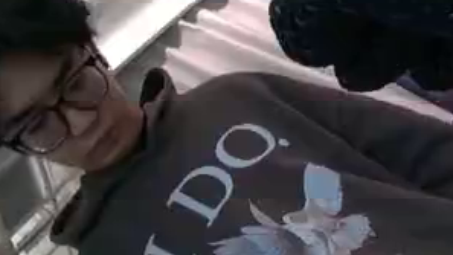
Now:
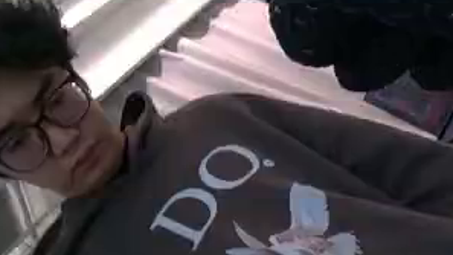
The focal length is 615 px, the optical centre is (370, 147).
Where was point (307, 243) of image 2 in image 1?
[320, 223]
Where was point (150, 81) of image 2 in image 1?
[169, 52]
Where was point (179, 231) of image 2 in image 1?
[195, 208]
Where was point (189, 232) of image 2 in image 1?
[205, 210]
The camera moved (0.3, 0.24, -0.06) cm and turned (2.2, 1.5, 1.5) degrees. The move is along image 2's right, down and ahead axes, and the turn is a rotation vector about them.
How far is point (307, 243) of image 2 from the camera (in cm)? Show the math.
Match in image 1: (320, 223)
Lens distortion: small
Without the rotation = (320, 223) rotated by (-2.2, -1.5, -1.5) degrees = (306, 249)
Shift in y = 249 - 243 = 6 px, too small to triangulate
Depth by eye ≈ 66.3 cm
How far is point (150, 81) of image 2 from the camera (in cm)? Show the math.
Match in image 1: (169, 52)
Lens distortion: small
Without the rotation = (169, 52) rotated by (-2.2, -1.5, -1.5) degrees = (150, 81)
Shift in x = 150 - 150 = 0 px, too small to triangulate
Depth by eye ≈ 399.9 cm
